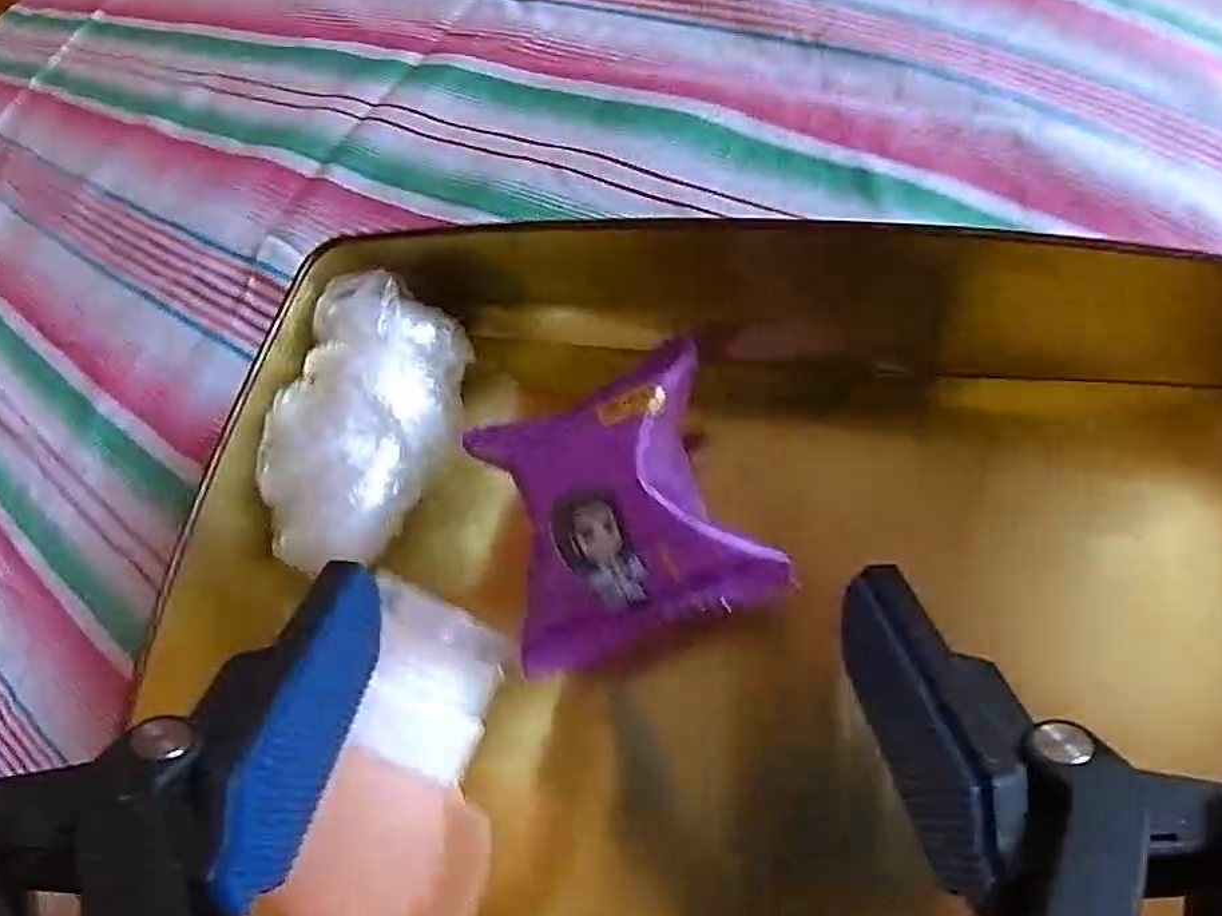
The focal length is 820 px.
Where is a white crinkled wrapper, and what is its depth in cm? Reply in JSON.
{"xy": [358, 444], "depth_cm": 17.9}
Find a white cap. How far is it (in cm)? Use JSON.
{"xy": [431, 717], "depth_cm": 14.7}
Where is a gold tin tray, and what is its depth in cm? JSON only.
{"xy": [881, 256], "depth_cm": 16.6}
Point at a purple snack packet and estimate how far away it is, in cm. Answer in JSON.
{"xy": [615, 522], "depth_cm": 15.4}
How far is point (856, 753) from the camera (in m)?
0.157
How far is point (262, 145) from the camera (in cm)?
30.9
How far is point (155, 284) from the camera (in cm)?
28.6
